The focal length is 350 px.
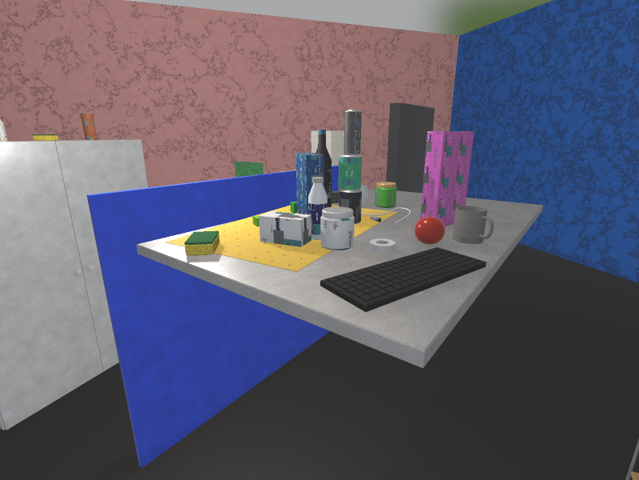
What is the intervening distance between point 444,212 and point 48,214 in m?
1.67

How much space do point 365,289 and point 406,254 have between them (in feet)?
0.89

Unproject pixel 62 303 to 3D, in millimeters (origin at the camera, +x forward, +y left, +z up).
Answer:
(1666, 1222, -302)

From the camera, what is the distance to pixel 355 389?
1767 mm

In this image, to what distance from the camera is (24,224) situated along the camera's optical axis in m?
1.49

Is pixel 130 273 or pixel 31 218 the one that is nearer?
pixel 130 273

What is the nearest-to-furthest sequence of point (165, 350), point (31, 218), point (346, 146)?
point (346, 146) < point (165, 350) < point (31, 218)

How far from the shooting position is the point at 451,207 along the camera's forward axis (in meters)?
1.12

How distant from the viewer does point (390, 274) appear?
69.8 centimetres

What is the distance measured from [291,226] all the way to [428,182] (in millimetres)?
450

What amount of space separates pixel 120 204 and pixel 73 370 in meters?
1.16

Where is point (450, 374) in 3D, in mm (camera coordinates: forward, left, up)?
(1877, -700, -717)

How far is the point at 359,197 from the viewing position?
1.13 m

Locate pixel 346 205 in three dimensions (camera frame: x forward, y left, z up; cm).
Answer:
(113.2, -8.7, 11.2)

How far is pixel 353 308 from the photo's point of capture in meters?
0.60

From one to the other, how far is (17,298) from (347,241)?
1.52 m

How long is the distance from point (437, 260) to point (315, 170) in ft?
1.72

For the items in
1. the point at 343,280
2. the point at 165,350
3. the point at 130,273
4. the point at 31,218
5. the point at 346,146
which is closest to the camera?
the point at 343,280

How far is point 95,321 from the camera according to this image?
182.2 cm

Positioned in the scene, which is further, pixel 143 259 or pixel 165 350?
pixel 165 350

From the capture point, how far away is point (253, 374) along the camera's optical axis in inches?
69.63

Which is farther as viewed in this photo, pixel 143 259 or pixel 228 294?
pixel 228 294

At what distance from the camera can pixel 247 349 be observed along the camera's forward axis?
1.70 meters
